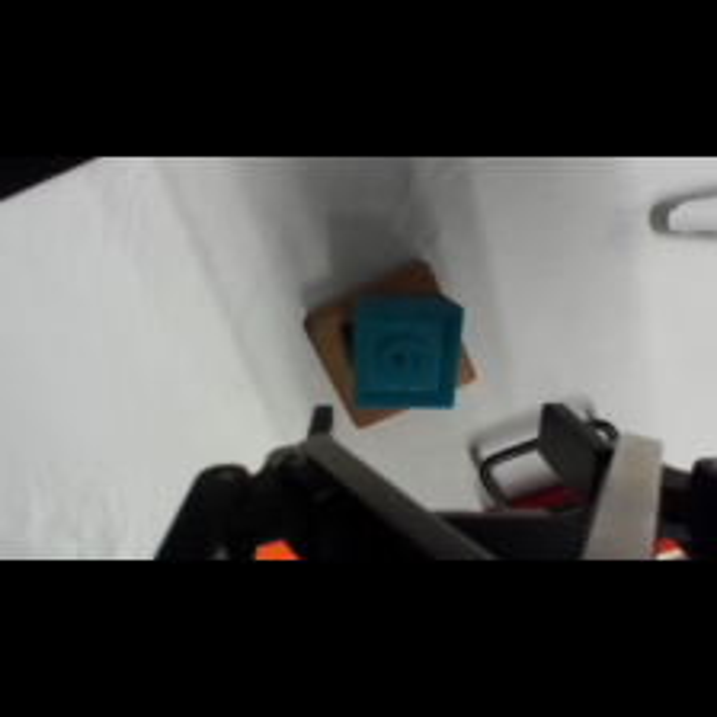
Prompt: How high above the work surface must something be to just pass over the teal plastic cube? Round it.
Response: 9 cm.

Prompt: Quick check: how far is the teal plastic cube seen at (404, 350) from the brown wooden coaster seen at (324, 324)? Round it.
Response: 7 cm.

